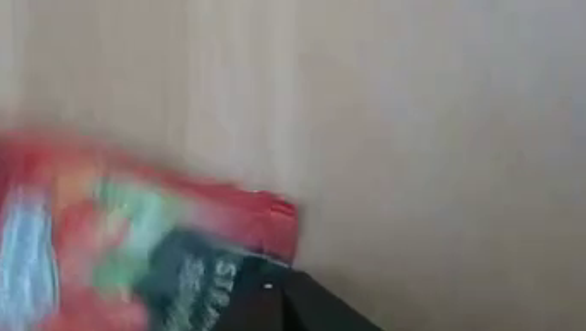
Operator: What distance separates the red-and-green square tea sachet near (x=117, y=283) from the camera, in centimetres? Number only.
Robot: 12.5
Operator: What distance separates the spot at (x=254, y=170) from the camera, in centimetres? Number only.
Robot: 11.7
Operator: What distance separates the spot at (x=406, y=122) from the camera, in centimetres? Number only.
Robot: 10.8
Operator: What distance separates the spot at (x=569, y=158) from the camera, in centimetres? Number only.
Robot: 10.0
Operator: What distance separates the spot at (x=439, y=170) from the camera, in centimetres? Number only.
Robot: 10.6
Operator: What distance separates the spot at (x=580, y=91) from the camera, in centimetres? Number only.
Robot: 10.0
